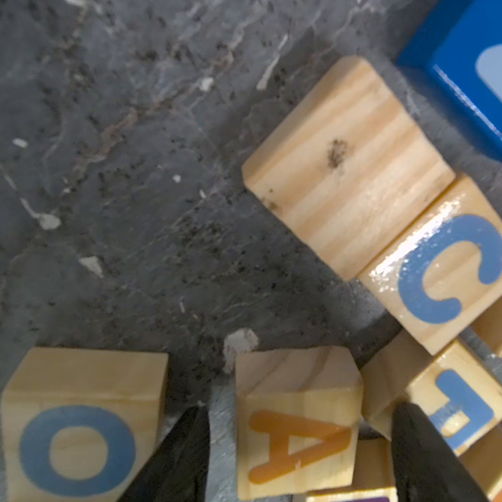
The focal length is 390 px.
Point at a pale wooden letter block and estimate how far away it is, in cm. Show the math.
Position in the image: (298, 388)
Edge pixels: (236, 423), (358, 422)
Size in the image = √((358 − 236)² + (423 − 422)²) = 122 px
Real size ≈ 2.9 cm
Depth = focal length × real size ÷ size in the image = 390 × 2.9 ÷ 122 = 9.3 cm
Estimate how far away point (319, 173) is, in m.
0.072
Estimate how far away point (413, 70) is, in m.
0.075
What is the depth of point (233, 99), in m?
0.079
